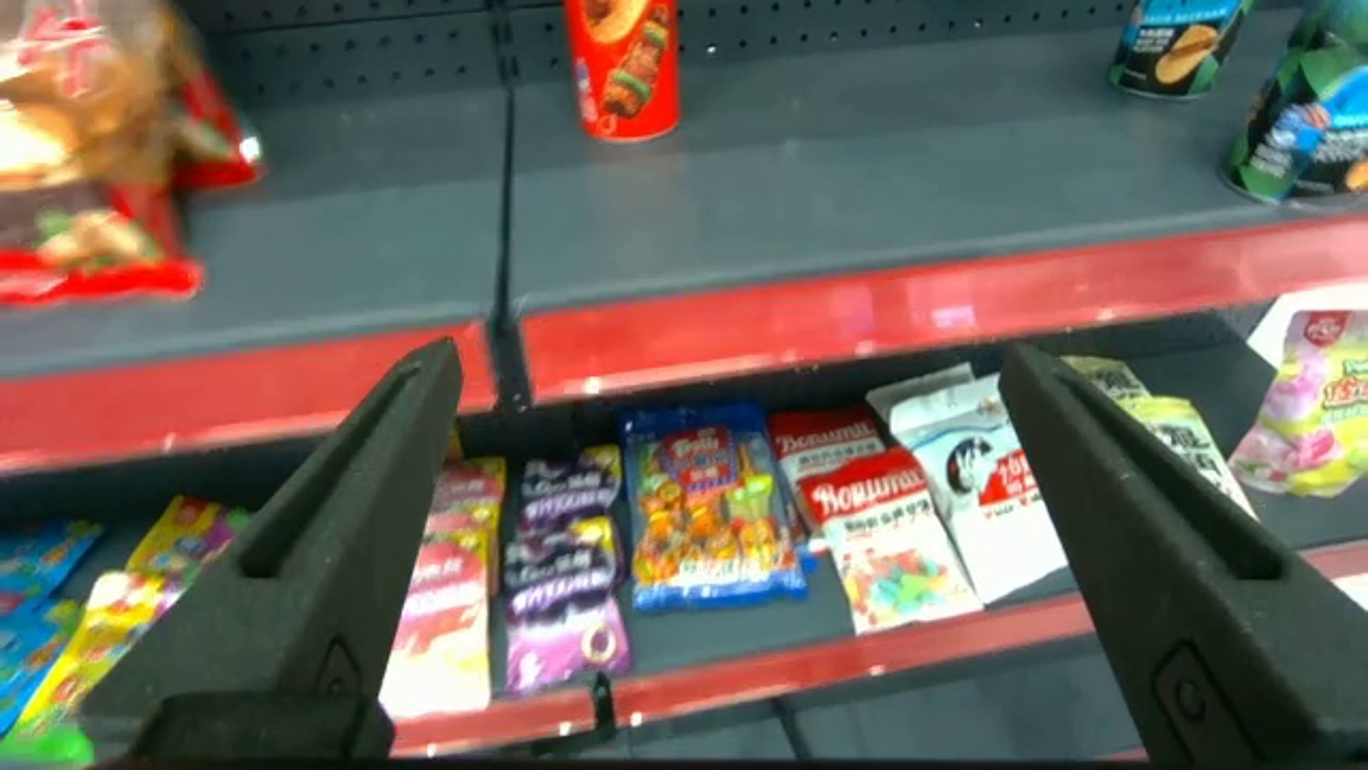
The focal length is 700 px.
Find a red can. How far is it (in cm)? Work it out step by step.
Pixel: (625, 95)
Opposite edges: (573, 71), (676, 68)
Size in the image = √((676 - 573)² + (71 - 68)²) = 103 px
Physical size ≈ 6.3 cm
Depth = focal length · physical size / size in the image = 700 · 6.3 / 103 = 42.8 cm
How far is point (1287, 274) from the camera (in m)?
0.365
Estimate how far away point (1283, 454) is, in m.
0.712
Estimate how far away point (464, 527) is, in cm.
68.6
